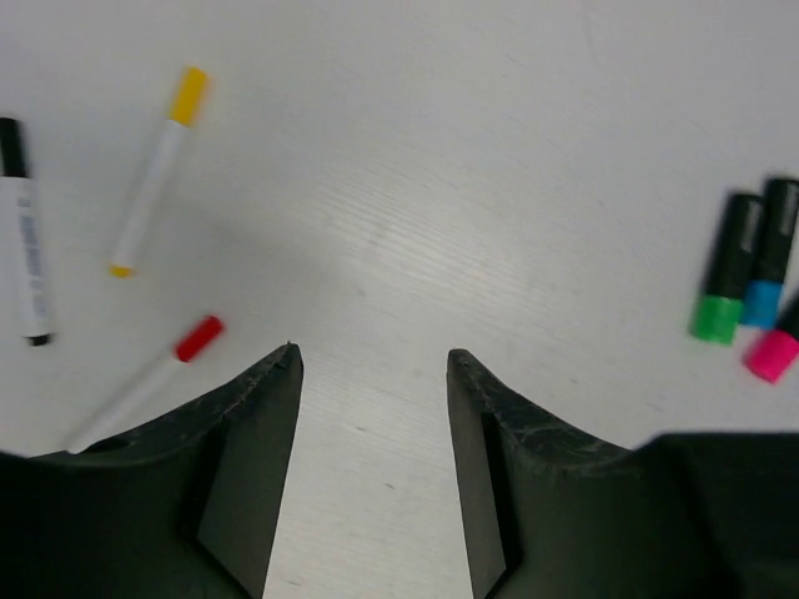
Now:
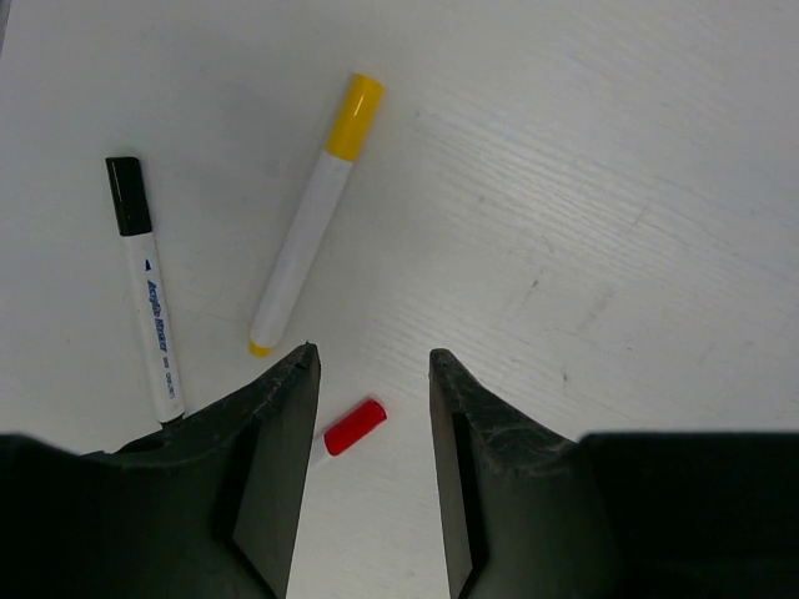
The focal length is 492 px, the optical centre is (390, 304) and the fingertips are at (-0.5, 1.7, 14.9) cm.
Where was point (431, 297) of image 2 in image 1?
[250, 233]
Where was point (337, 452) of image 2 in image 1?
[186, 359]
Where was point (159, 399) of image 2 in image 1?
[27, 316]
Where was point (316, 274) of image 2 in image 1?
[159, 212]
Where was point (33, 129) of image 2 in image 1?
out of view
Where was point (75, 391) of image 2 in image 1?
out of view
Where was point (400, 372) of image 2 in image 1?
[232, 292]
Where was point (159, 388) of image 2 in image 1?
[27, 306]
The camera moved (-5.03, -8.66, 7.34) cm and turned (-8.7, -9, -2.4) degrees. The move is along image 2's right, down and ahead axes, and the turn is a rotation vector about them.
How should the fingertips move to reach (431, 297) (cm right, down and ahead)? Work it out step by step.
In image 1: (250, 233)
Lens distortion: small
With the camera's turn undone = (250, 233) rotated by (8.7, 9, 2.4) degrees = (332, 154)
Disparity in y = 154 - 297 = -143 px
Pixels from centre = 154 - 304 = -150 px
Depth = (focal length * move down - pixels from centre * move ahead) / disparity = (492 * (-8.66) - (-150) * 7.34) / (-143) = (-4260.72 - (-1101)) / (-143) = -3159.72 / (-143) = 22.1 cm
Right of the camera = (x - centre x) * depth / focal length = (431 - 390) * 22.1 / 492 = 1.8 cm
Down from the camera = (y - centre y) * depth / focal length = (297 - 304) * 22.1 / 492 = -0.3 cm
Offset = (right, down, depth) - fingertips = (1.8, -0.3, 22.1) - (-0.5, 1.7, 14.9) = (2.3, -2.0, 7.2) cm
Is that point where the fingertips would close? no
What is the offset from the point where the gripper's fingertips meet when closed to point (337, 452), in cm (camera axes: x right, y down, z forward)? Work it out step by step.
In image 1: (186, 359)
Lens distortion: small
With the camera's turn undone = (186, 359) rotated by (8.7, 9, 2.4) degrees = (272, 277)
Disparity in y = 277 - 452 = -175 px
Pixels from centre = 277 - 304 = -27 px
Depth = (focal length * move down - pixels from centre * move ahead) / disparity = (492 * (-8.66) - (-27) * 7.34) / (-175) = (-4260.72 - (-198.18)) / (-175) = -4062.54 / (-175) = 23.2 cm
Right of the camera = (x - centre x) * depth / focal length = (337 - 390) * 23.2 / 492 = -2.5 cm
Down from the camera = (y - centre y) * depth / focal length = (452 - 304) * 23.2 / 492 = 7.0 cm
Offset = (right, down, depth) - fingertips = (-2.5, 7.0, 23.2) - (-0.5, 1.7, 14.9) = (-2.0, 5.3, 8.3) cm
Is that point where the fingertips would close? no
